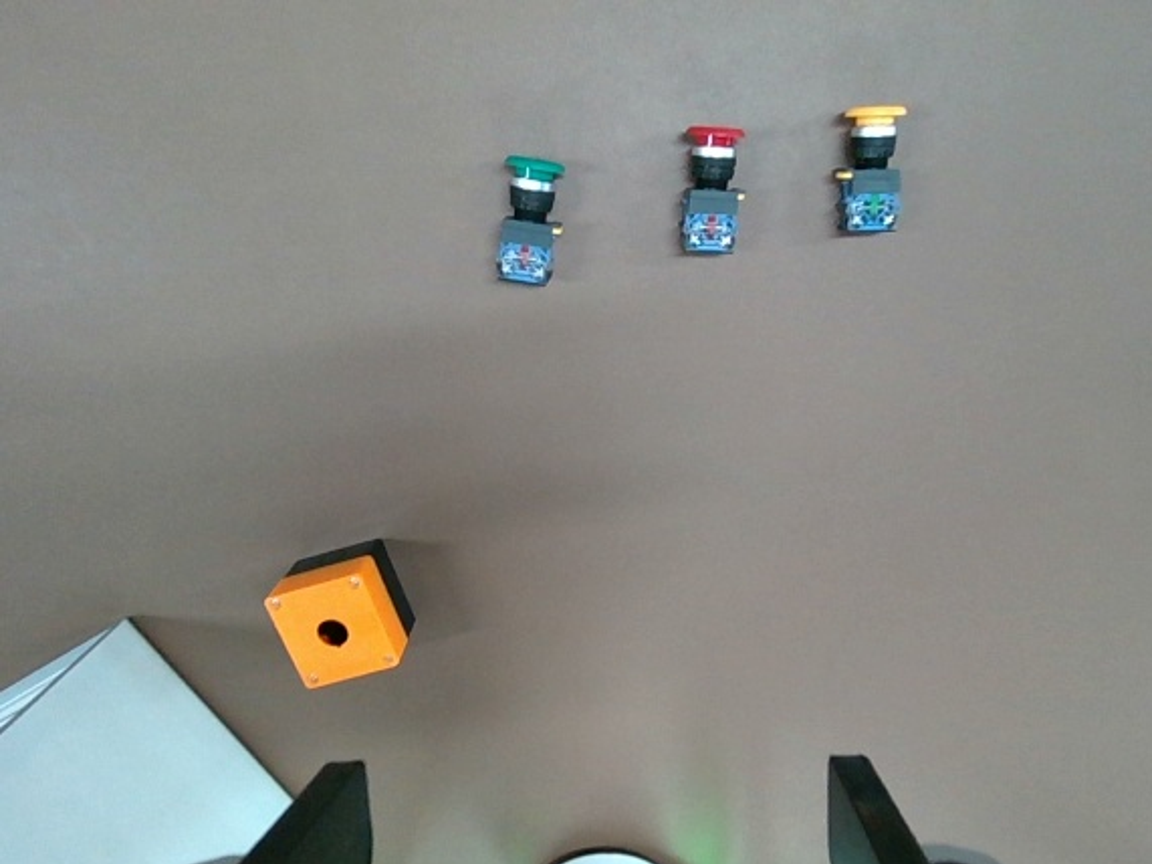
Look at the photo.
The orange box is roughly 8.9 centimetres across.
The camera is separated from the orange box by 54.7 centimetres.
